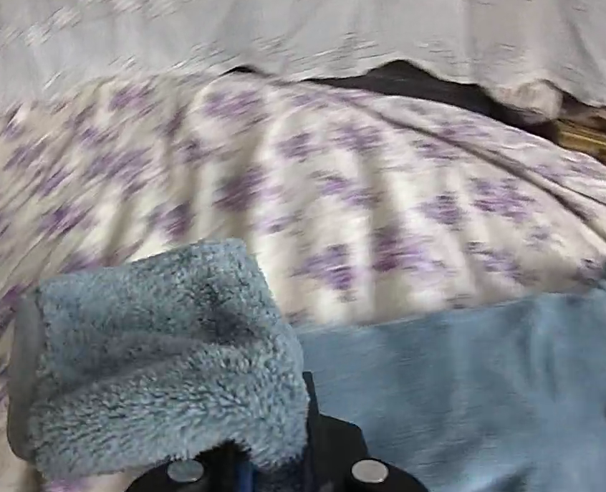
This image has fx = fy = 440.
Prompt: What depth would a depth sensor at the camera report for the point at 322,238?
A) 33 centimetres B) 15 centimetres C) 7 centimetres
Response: A)

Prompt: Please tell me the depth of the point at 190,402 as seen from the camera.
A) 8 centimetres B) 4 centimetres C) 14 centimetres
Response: A)

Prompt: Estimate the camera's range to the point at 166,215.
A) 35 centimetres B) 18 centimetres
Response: A)

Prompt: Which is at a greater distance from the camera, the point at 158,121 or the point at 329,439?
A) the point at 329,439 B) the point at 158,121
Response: B)

